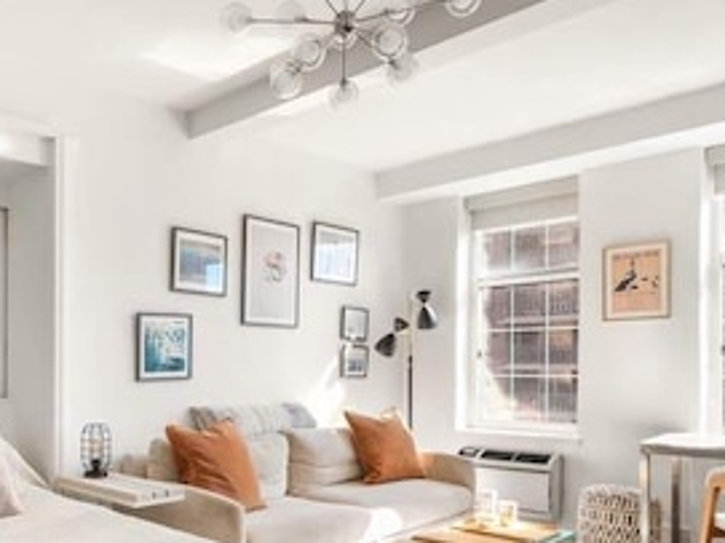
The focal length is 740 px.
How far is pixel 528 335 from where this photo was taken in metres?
5.56

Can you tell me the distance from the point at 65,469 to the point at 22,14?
6.75ft

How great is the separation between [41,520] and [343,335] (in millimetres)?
3017

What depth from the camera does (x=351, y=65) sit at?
11.7 feet

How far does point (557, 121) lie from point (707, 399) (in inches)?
73.3

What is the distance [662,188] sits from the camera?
500cm

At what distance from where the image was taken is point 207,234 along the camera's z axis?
4.29 metres

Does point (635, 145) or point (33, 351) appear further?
point (635, 145)

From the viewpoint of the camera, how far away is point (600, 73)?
409 cm

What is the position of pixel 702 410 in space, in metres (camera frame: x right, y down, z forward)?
(1.91, 0.85, 4.77)

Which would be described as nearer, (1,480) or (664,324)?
(1,480)

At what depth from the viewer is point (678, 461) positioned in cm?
473

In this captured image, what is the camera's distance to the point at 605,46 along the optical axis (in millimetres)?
3764

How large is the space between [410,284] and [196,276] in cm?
218

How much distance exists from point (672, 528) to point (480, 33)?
10.4 ft

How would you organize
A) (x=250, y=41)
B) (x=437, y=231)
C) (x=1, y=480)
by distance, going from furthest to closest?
(x=437, y=231) → (x=250, y=41) → (x=1, y=480)

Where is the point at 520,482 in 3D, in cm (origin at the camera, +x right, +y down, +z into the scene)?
(100, 143, 512)

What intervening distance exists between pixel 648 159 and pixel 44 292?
12.1 feet

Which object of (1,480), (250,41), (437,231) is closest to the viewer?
(1,480)

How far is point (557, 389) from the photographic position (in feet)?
17.7

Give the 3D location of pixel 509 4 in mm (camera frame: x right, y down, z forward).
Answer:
(497, -962, 3019)

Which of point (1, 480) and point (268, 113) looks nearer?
point (1, 480)

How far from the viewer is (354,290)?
5.44 metres
